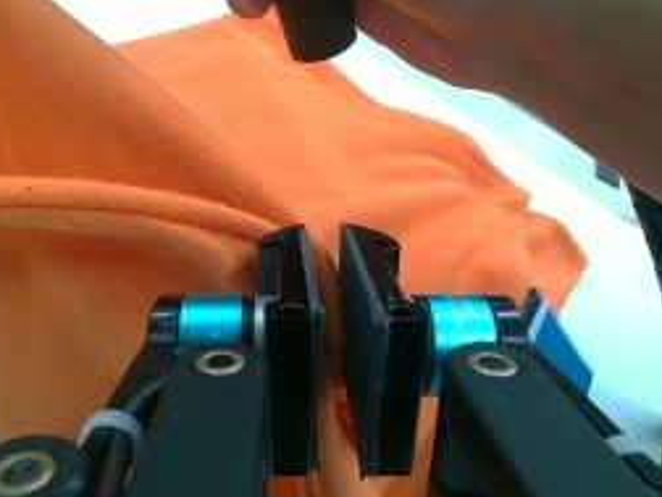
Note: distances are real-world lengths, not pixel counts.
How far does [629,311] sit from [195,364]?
34.4 cm

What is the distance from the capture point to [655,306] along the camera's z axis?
37.0 centimetres

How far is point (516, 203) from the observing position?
0.358 m

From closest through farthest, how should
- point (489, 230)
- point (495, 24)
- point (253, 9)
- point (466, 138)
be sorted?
1. point (495, 24)
2. point (253, 9)
3. point (489, 230)
4. point (466, 138)

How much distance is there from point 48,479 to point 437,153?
12.79 inches

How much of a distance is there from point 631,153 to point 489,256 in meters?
0.147

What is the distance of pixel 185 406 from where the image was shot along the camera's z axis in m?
0.060

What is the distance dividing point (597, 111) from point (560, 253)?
20.6 cm

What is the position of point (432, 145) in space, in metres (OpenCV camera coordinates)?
(0.060, -0.061, 0.355)

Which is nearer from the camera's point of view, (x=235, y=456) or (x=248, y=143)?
(x=235, y=456)

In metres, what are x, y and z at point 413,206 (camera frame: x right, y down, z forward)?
(0.043, -0.022, 0.313)

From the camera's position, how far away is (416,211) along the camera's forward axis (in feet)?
1.027

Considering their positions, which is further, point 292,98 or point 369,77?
point 369,77

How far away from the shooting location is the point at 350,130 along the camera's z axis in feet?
1.121

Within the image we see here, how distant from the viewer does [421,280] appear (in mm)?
286

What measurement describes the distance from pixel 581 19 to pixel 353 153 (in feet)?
0.596

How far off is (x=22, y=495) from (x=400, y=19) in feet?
0.559

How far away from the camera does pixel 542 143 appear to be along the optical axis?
0.476 meters

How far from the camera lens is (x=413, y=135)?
35.4 cm

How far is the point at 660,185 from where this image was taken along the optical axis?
0.576ft

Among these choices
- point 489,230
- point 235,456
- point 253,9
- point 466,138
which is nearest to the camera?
point 235,456

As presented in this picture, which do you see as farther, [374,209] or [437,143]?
[437,143]

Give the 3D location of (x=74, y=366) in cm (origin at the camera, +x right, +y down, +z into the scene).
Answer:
(-6.3, 2.9, 13.3)
